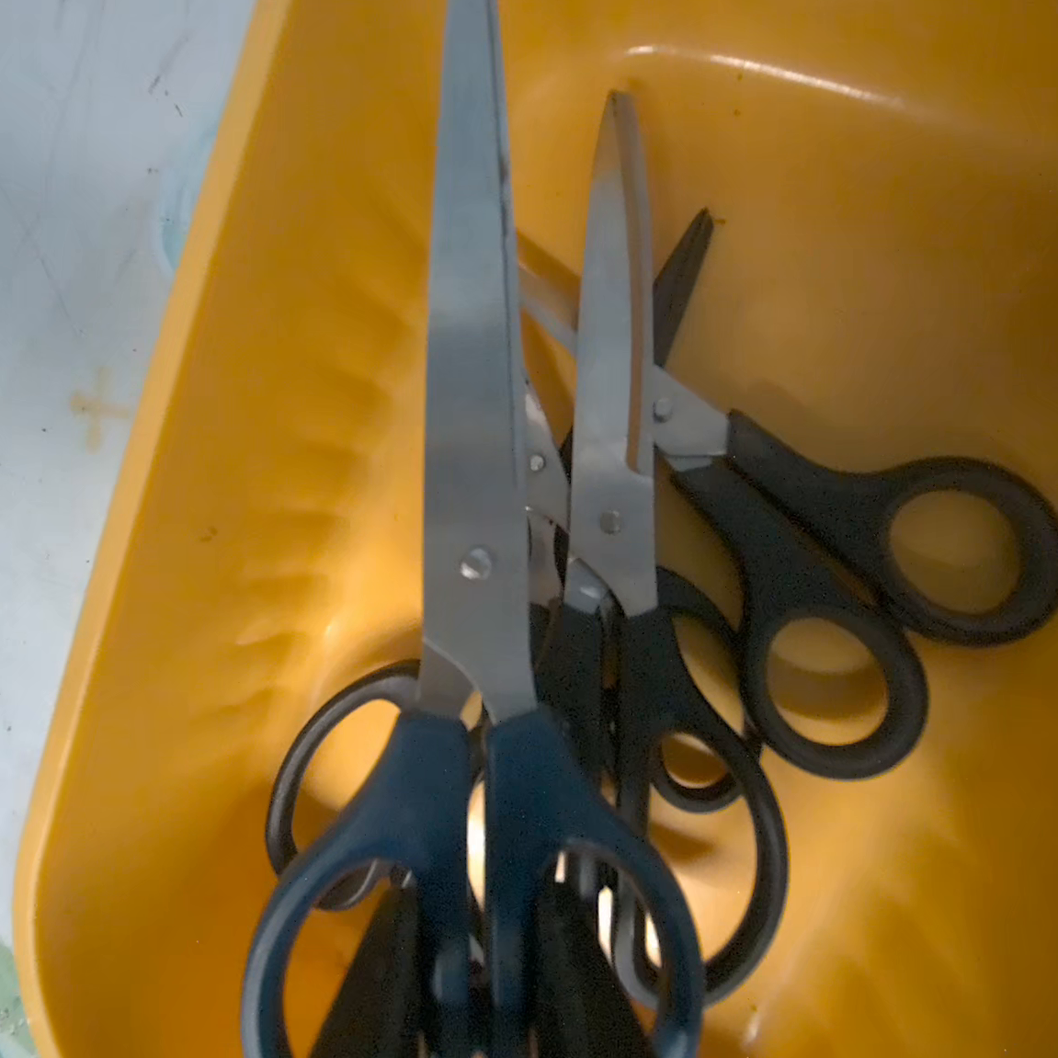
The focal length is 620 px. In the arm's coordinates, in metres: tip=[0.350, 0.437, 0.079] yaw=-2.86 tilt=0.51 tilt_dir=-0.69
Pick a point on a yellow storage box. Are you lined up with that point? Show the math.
Yellow storage box: pixel (240, 463)
Going straight down, the gripper lands at: (460, 904)
Offset right in the image ≈ -0.053 m
Offset up in the image ≈ 0.065 m
Image right, in the arm's axes = (cos(yaw), sin(yaw)) = (cos(-2.86), sin(-2.86)) = (-0.961, -0.278)
Image up, in the arm's axes = (-sin(yaw), cos(yaw)) = (0.278, -0.961)
Move = offset right * image right + offset up * image up = -0.053 * (-0.961, -0.278) + 0.065 * (0.278, -0.961) = (0.069, -0.048) m
Target = tip + move = (0.350, 0.437) + (0.069, -0.048) = (0.419, 0.389) m
Distance to move = sqrt(0.069^2 + (-0.048)^2) = 0.084 m
Lined up (within 0.02 m)? 0.084 >= 0.02, so no
